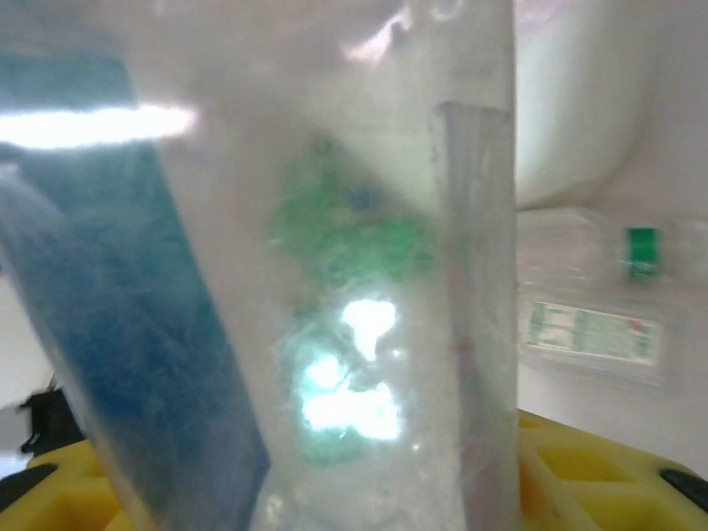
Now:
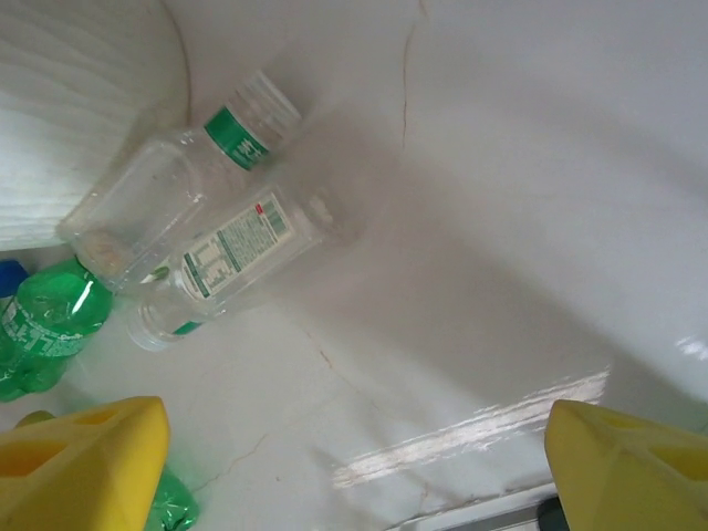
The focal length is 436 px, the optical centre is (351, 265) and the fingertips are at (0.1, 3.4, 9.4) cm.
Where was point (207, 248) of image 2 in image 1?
[563, 314]
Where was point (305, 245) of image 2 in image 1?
[648, 378]
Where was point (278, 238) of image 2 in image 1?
[634, 356]
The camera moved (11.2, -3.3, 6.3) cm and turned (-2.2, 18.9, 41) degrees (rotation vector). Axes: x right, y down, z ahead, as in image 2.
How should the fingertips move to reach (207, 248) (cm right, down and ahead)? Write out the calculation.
In image 1: (563, 314)
Lens distortion: small
With the camera's turn undone = (563, 314) rotated by (2.2, -18.9, -41) degrees = (392, 204)
Shift in x = 392 - 207 = 185 px
Pixels from centre = 392 - 351 = 41 px
Depth = (focal length × move right - pixels from centre × move ahead) / shift = (436 × 11.2 - 41 × 6.3) / 185 = (4883.2 - 258.3) / 185 = 4624.9 / 185 = 25.0 cm
Right of the camera = (x - centre x) × depth / focal length = (207 - 351) × 25.0 / 436 = -8.3 cm
Down from the camera = (y - centre y) × depth / focal length = (248 - 265) × 25.0 / 436 = -1.0 cm
From the fingertips = (right, down, depth) - fingertips = (-8.3, -1.0, 25.0) - (0.1, 3.4, 9.4) = (-8.4, -4.4, 15.6) cm
Between the fingers? no
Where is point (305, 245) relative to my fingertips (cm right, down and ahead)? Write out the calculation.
In image 1: (648, 378)
Lens distortion: small
With the camera's turn undone = (648, 378) rotated by (2.2, -18.9, -41) degrees = (475, 202)
Shift in x = 475 - 305 = 170 px
Pixels from centre = 475 - 351 = 124 px
Depth = (focal length × move right - pixels from centre × move ahead) / shift = (436 × 11.2 - 124 × 6.3) / 170 = (4883.2 - 781.2) / 170 = 4102 / 170 = 24.1 cm
Right of the camera = (x - centre x) × depth / focal length = (305 - 351) × 24.1 / 436 = -2.5 cm
Down from the camera = (y - centre y) × depth / focal length = (245 - 265) × 24.1 / 436 = -1.1 cm
From the fingertips = (right, down, depth) - fingertips = (-2.5, -1.1, 24.1) - (0.1, 3.4, 9.4) = (-2.6, -4.5, 14.7) cm
Between the fingers? no
